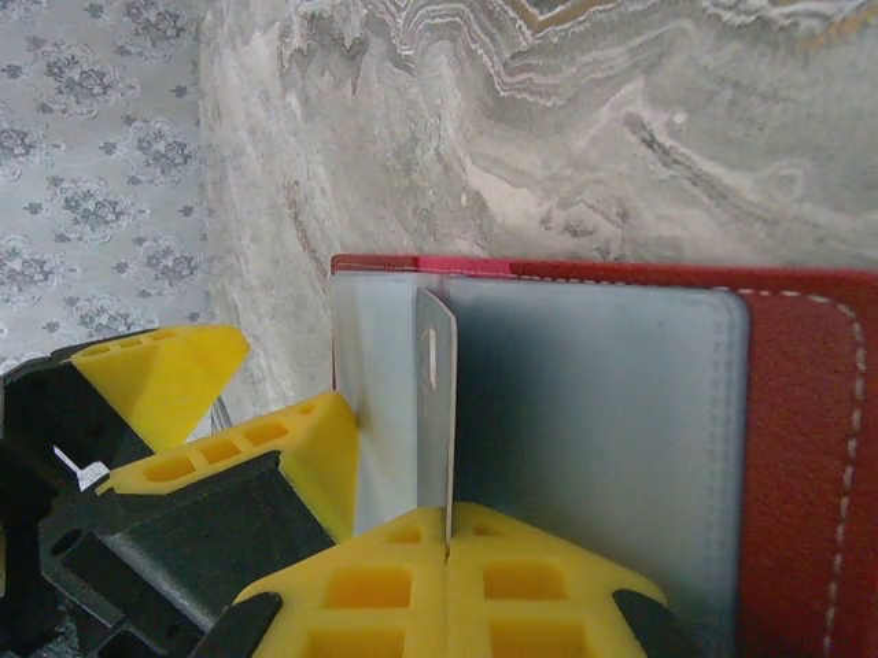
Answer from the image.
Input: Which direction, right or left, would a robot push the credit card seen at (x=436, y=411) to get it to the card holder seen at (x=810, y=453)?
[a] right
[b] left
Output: [a]
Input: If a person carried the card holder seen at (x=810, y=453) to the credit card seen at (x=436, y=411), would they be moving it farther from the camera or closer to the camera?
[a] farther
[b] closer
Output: [a]
